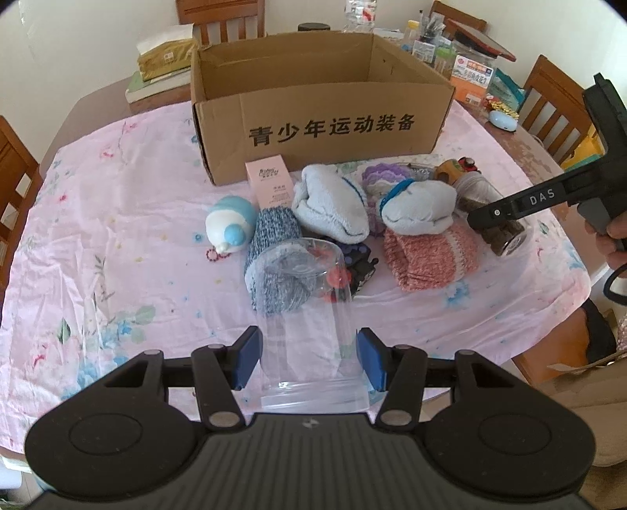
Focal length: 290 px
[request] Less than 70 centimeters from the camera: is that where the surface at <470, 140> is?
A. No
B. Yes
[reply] B
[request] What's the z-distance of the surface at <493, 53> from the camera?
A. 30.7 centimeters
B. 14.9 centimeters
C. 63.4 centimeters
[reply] A
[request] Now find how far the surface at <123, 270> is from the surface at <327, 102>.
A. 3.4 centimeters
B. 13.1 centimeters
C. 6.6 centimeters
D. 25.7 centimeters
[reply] D
